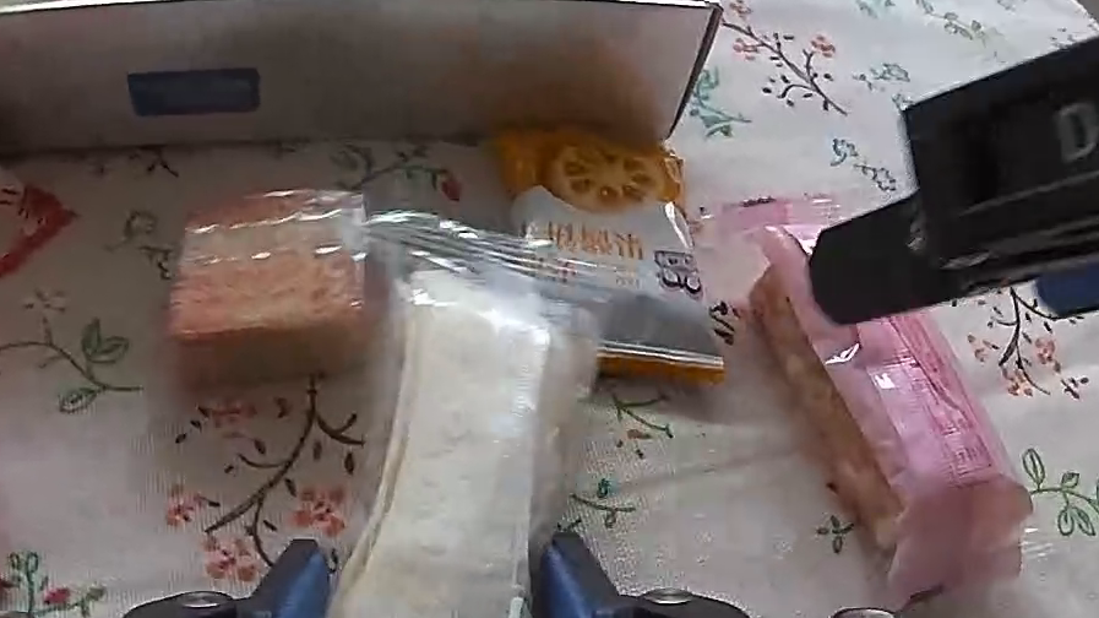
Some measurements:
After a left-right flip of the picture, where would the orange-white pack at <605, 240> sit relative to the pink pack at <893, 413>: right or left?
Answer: right
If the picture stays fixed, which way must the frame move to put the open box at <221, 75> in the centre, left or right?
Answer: left
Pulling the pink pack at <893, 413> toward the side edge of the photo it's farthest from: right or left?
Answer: left
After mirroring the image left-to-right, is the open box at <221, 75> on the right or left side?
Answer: right
